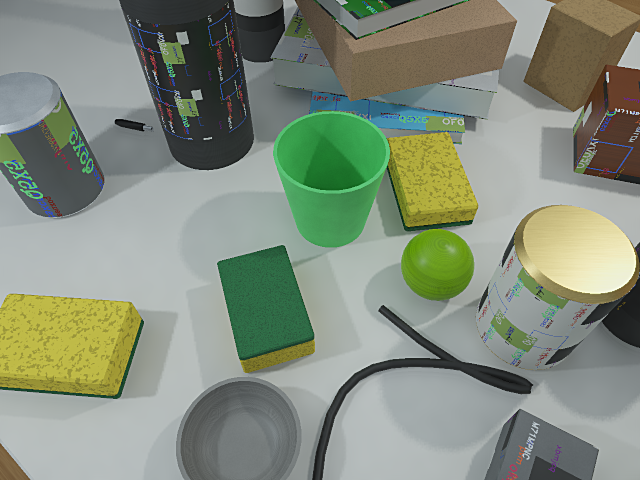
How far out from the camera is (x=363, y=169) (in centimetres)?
44.2

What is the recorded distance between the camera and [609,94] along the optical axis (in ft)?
1.462

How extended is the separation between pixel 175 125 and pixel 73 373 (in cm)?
23.0

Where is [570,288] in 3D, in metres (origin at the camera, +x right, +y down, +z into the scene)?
(0.145, 0.028, 0.294)

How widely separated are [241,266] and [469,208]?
0.202 meters

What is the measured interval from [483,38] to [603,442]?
0.354 m

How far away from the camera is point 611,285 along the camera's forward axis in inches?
11.60

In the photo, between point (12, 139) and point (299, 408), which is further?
point (12, 139)

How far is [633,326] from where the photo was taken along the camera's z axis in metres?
0.369

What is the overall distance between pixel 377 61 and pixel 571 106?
238 mm

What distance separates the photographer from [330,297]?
0.417m

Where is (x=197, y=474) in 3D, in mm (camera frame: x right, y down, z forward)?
(-78, 150, 324)

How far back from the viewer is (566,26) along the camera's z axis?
1.659 feet

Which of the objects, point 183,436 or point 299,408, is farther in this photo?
point 299,408

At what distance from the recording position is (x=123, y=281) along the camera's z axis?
0.428 meters

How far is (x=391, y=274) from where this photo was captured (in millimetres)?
430

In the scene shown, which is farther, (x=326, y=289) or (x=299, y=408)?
(x=326, y=289)
